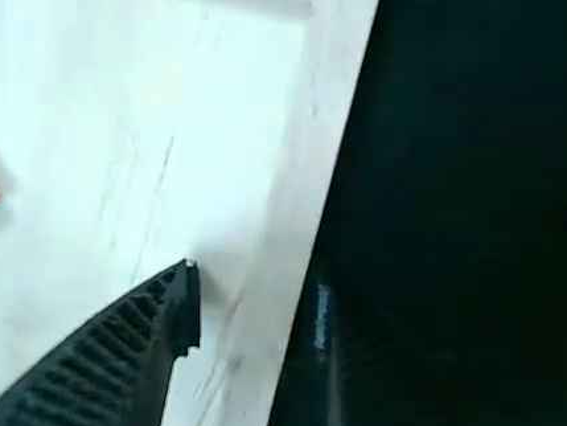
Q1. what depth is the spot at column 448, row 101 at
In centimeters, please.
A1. 11.7 centimeters.

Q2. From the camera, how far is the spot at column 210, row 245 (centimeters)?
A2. Depth: 13.1 centimeters.

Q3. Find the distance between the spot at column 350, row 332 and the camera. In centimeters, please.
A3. Roughly 10.7 centimeters.

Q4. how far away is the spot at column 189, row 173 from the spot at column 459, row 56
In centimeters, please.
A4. The distance is about 5.8 centimeters.

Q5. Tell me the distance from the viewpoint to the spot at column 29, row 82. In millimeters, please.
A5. Roughly 120 millimeters.

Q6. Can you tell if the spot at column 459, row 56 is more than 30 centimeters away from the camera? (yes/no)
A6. No

